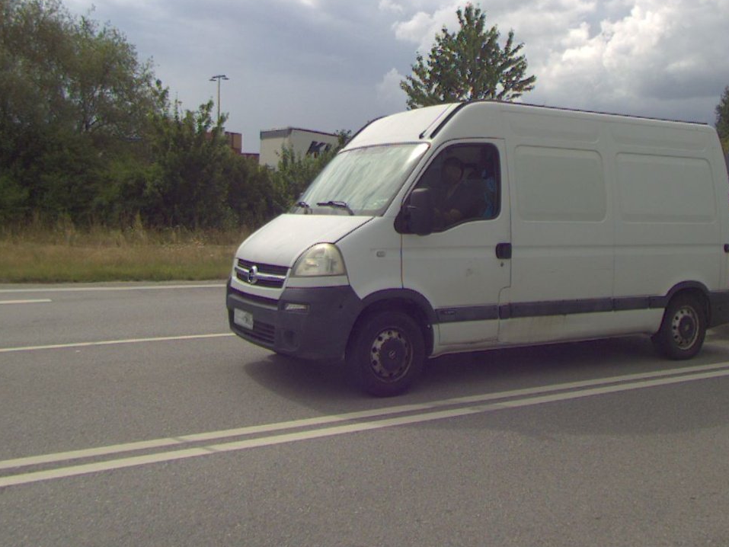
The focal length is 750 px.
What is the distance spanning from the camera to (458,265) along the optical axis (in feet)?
20.7

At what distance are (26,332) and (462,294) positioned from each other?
4570 mm

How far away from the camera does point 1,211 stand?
24.2m

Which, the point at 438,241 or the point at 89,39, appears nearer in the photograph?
the point at 438,241

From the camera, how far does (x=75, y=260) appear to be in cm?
1533

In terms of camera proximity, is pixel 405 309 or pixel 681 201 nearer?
pixel 405 309

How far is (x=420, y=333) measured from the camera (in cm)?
629

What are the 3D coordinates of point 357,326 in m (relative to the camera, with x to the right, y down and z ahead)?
(-0.06, 0.44, 6.70)

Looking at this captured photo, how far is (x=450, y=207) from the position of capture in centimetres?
639

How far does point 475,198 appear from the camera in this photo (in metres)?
6.42

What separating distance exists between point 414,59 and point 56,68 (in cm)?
1490

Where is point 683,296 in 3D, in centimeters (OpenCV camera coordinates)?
(324, 21, 783)

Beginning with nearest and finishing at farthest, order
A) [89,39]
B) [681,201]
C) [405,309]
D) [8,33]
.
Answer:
[405,309], [681,201], [8,33], [89,39]

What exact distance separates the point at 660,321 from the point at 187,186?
71.2 feet

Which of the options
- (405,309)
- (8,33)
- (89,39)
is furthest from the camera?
(89,39)

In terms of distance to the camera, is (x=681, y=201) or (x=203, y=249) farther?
(x=203, y=249)

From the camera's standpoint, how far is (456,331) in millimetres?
6305

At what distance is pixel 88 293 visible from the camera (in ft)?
35.2

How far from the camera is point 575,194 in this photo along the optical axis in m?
6.98

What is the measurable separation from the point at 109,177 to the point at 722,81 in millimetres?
48519

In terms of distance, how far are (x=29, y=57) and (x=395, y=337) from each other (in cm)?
2455

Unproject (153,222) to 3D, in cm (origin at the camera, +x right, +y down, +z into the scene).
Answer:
(-796, -187, 2792)

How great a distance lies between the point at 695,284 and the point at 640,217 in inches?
42.9
